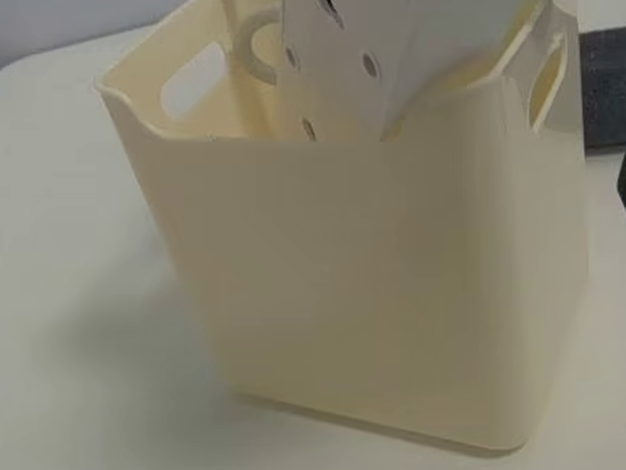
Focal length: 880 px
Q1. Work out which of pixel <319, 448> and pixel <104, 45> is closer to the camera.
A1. Pixel <319, 448> is nearer.

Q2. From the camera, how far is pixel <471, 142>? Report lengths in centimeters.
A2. Somewhere near 21.8 cm.

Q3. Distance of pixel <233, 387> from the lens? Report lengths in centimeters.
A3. It's roughly 30.9 cm from the lens.

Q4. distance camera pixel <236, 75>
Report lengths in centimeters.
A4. Depth: 30.5 cm.

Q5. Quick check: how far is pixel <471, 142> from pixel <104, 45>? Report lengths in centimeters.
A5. Just about 49.0 cm.

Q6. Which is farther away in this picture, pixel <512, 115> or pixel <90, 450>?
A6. I'd go with pixel <90, 450>.

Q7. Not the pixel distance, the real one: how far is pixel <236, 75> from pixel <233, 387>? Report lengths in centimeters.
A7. 10.9 cm or so.

